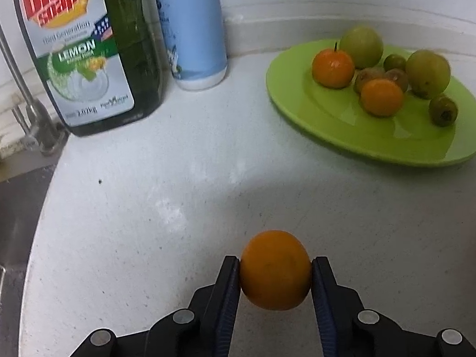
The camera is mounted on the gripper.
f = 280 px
Grasp planning: width of the small orange @ 274,261, in cm?
Approx. 2.9 centimetres

Hey, which is nearer the camera, the smaller orange @ 333,68 or the green dish soap bottle @ 78,23?
The green dish soap bottle

How far would I have to move to get from the lime green plate @ 407,139 to the small orange @ 274,261 in a straight line, in cm?
Approx. 16.5 centimetres

